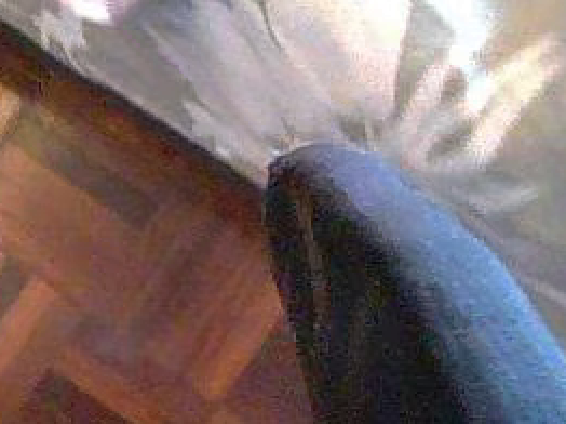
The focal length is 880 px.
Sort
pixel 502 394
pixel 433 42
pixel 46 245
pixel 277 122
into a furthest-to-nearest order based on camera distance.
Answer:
1. pixel 46 245
2. pixel 277 122
3. pixel 433 42
4. pixel 502 394

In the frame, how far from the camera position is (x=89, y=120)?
0.655 meters

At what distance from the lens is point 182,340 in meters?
0.661

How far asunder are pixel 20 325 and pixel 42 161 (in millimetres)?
130

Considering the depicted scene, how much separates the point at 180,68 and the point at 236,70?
0.044 metres

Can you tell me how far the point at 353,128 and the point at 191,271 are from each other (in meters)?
0.361

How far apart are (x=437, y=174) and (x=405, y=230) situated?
25.0 cm

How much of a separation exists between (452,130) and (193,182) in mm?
385

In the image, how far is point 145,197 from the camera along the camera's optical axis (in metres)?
0.660

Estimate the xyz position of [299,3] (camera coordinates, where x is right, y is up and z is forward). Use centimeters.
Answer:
(0.4, 6.5, 28.0)

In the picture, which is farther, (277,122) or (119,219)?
(119,219)

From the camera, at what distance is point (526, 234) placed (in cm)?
33.3

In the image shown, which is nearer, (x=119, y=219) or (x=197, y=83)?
(x=197, y=83)

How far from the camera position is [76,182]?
653 mm

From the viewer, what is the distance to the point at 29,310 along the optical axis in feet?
2.121

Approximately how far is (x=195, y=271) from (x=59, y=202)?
4.68 inches

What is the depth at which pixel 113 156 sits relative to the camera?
2.156 ft

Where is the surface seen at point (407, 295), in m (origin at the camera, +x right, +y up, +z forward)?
(0.009, -0.007, 0.070)

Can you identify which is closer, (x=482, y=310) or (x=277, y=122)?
(x=482, y=310)

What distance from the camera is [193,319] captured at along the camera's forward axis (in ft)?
2.174

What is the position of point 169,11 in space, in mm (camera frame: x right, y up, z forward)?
(-43, 73, 316)

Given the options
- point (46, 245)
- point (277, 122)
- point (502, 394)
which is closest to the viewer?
point (502, 394)

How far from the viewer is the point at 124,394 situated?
65.4cm
